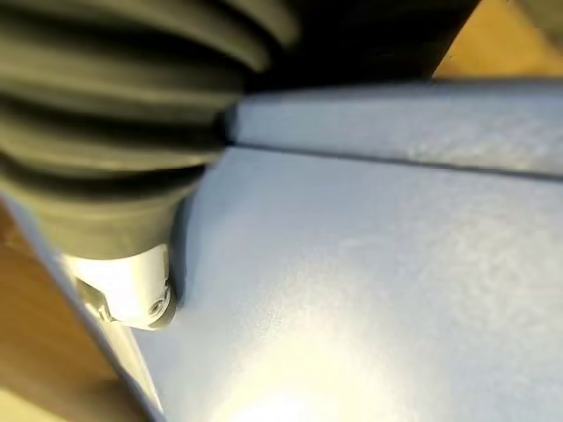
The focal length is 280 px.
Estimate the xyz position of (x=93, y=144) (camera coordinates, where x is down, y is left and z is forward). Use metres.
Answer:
(-0.021, 0.045, 0.072)

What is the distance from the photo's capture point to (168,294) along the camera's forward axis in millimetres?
120

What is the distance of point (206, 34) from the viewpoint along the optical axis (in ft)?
0.178

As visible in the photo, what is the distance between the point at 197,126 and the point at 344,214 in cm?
4.4

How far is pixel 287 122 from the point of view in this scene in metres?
0.063

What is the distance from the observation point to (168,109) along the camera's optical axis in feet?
0.230

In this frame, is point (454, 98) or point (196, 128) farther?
point (196, 128)

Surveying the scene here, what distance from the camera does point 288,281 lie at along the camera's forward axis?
83 millimetres

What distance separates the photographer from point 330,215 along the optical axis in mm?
66

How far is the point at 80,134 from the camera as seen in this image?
0.069 metres

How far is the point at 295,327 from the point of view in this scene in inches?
3.41

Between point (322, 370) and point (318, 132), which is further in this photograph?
point (322, 370)

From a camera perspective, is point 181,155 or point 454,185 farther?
point 181,155

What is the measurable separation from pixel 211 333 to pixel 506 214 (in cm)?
10.7

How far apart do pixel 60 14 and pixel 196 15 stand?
0.075 ft

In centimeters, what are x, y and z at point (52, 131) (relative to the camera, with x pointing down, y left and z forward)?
(-2.2, 5.2, 6.7)

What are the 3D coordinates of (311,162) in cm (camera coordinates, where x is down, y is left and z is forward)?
(-1.4, -1.0, 6.3)

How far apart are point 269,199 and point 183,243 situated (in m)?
0.048

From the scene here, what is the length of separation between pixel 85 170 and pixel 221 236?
0.146 ft

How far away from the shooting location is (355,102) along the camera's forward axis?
0.170ft

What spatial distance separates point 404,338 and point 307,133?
0.052 meters
